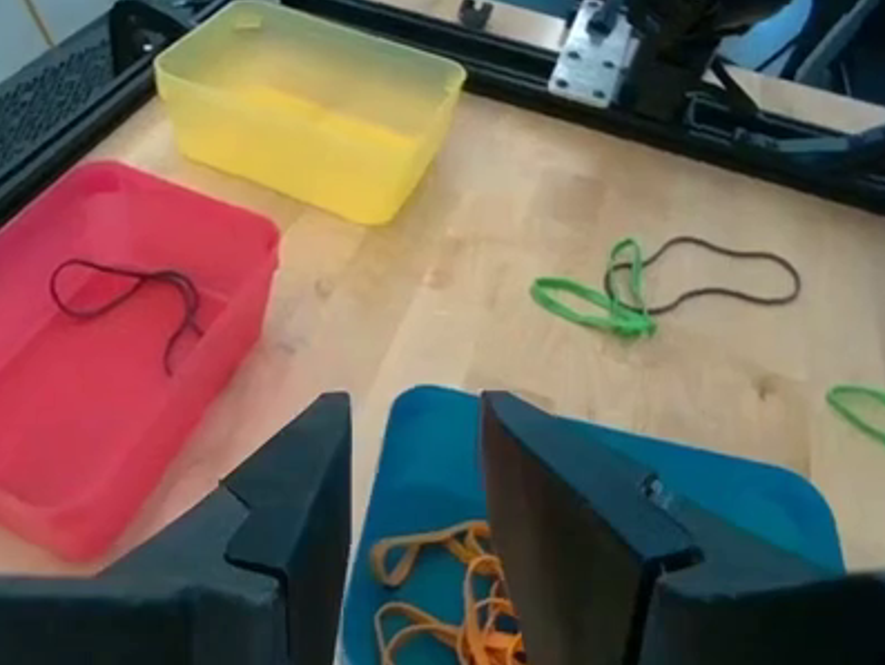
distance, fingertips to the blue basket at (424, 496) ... 9.9 in
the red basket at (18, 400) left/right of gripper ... left
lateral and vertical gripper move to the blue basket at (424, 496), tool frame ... right 1.0 in, down 5.8 in
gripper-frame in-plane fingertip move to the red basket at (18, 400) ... left 7.1 in, down 4.5 in
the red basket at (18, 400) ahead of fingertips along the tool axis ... 9.2 in
